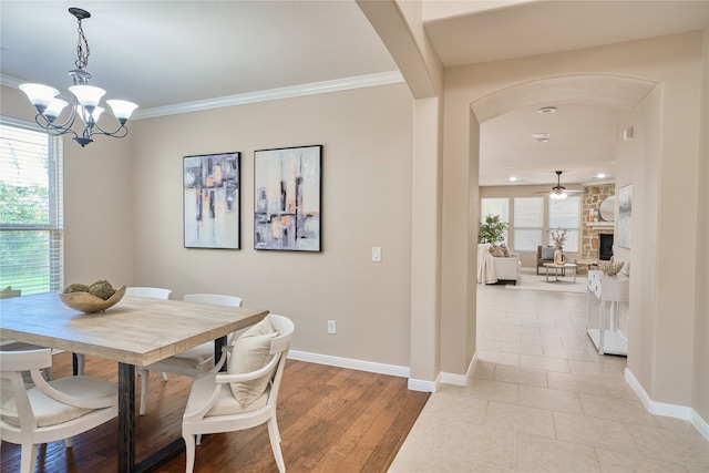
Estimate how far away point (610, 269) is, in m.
4.141
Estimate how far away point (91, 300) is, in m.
2.328
